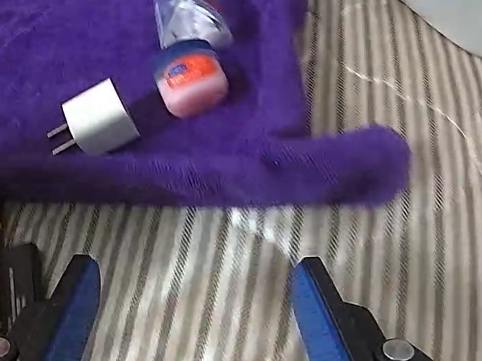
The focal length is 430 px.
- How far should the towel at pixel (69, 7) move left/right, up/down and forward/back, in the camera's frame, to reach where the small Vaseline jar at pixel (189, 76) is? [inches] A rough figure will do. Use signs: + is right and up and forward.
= [4, -3, -4]
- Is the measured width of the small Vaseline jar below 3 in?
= Yep.
